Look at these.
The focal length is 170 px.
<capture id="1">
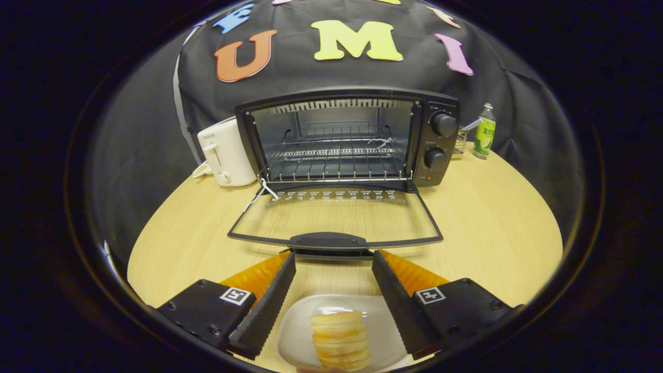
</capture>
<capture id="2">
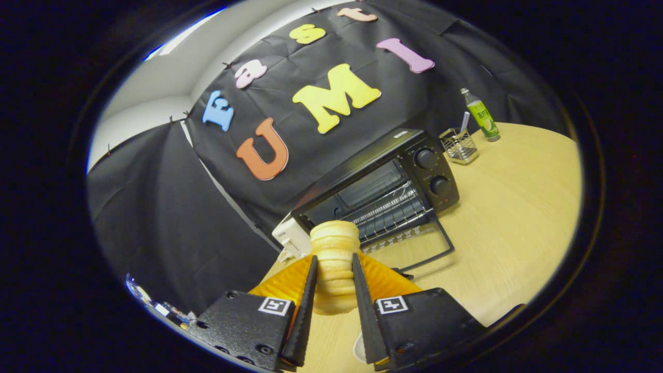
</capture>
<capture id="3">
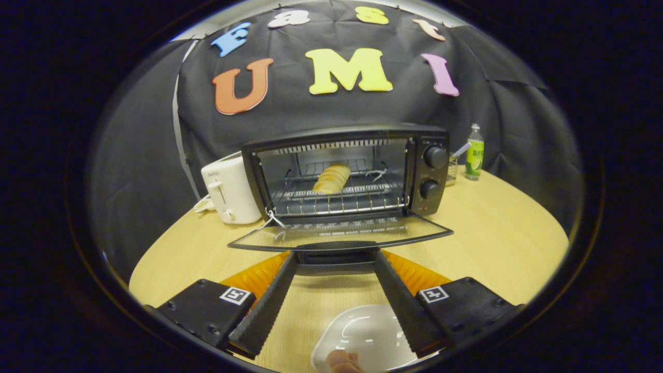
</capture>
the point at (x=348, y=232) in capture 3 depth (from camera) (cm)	28
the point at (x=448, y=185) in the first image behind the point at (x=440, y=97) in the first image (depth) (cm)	13
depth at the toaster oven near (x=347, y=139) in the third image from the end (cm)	37
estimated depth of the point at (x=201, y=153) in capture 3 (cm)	60
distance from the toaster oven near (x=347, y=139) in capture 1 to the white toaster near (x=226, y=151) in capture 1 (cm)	26
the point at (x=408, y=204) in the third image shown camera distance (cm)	27
